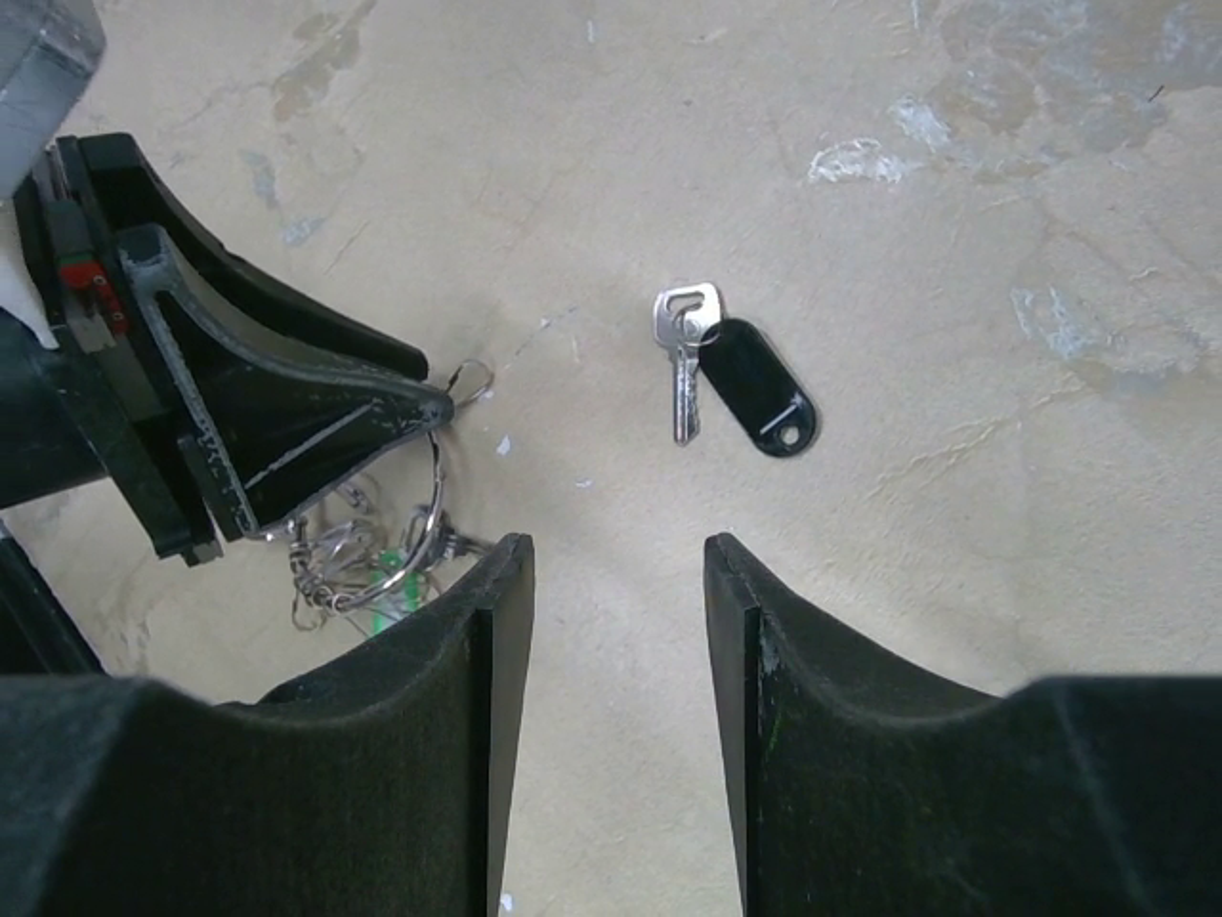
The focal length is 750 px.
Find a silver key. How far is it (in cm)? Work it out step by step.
Pixel: (684, 314)
Edge pixels: (688, 287), (688, 442)
Apparent size = 442 − 287 = 155 px
True size ≈ 5.2 cm
Depth = focal length × true size / apparent size = 750 × 5.2 / 155 = 25.2 cm
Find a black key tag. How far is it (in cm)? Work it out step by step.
Pixel: (760, 392)
Edge pixels: (712, 328), (803, 450)
Apparent size = √((803 − 712)² + (450 − 328)²) = 152 px
True size ≈ 4.9 cm
Depth = focal length × true size / apparent size = 750 × 4.9 / 152 = 24.2 cm
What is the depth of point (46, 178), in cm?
18.3
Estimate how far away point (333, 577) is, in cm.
31.7
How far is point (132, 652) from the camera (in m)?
0.38
